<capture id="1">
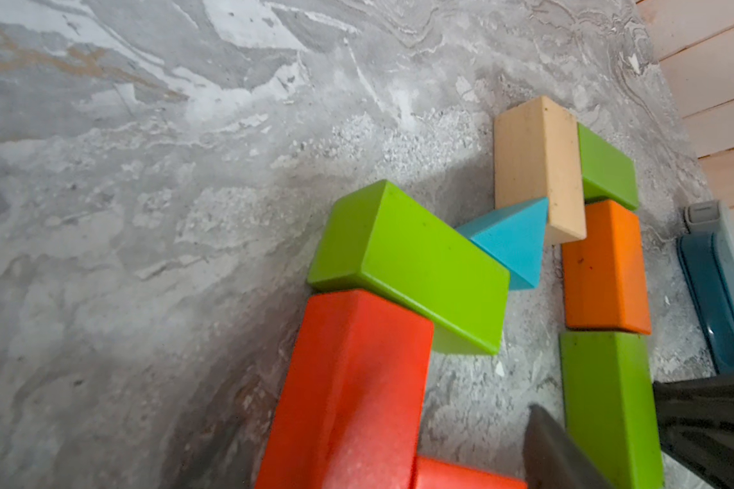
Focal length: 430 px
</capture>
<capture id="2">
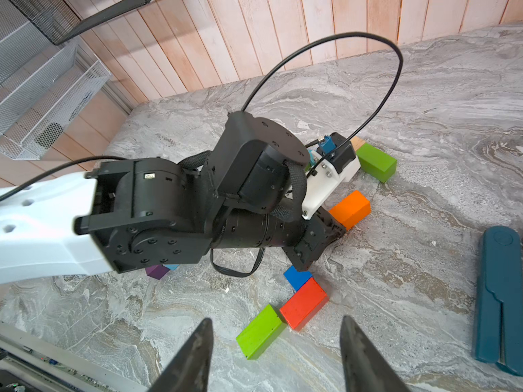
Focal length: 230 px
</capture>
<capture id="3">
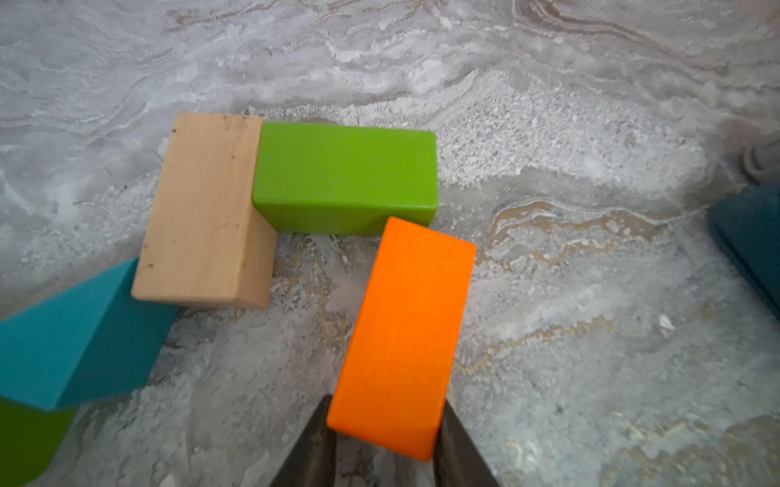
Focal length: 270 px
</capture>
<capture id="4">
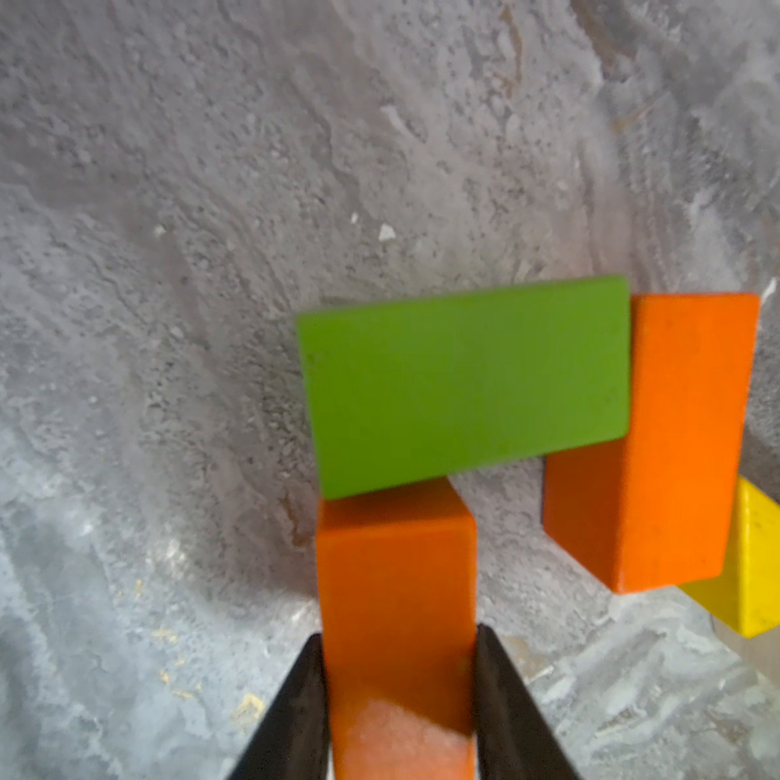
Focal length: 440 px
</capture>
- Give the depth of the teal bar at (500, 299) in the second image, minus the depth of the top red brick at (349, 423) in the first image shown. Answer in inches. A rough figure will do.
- 5 inches
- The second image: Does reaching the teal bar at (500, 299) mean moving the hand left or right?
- right
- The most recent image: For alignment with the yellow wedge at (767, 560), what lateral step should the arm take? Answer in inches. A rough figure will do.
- right by 3 inches
